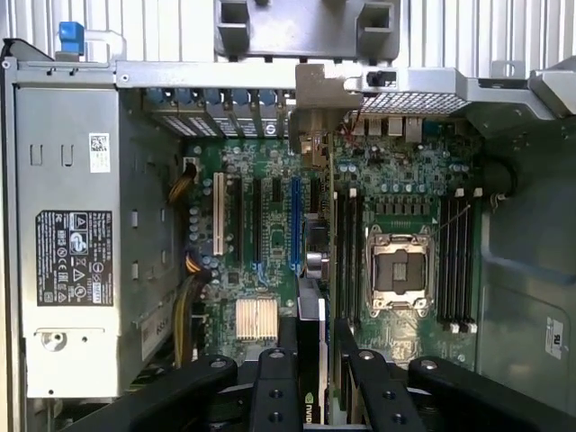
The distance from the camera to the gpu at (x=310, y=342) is 15 centimetres.
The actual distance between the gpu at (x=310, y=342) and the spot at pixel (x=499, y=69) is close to 23 centimetres.
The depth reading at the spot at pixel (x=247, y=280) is 39 centimetres.
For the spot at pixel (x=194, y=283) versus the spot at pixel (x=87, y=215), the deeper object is the spot at pixel (x=194, y=283).
